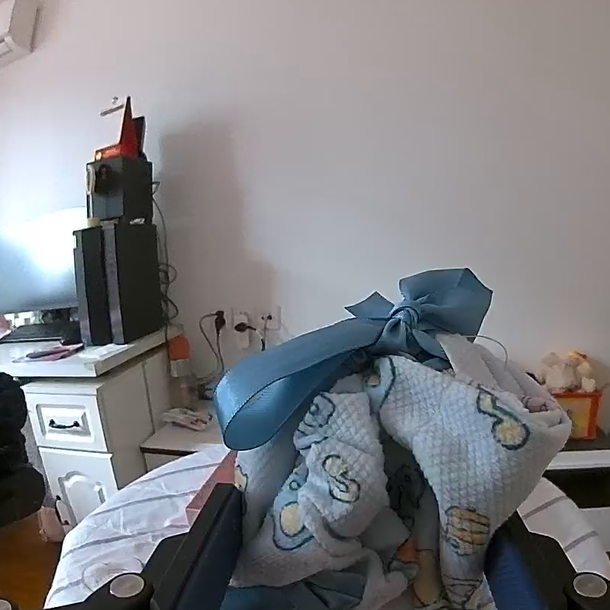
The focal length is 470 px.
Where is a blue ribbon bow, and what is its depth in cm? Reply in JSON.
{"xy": [273, 383], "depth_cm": 10.6}
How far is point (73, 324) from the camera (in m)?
1.588
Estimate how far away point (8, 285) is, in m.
1.603
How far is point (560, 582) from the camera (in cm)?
7.5
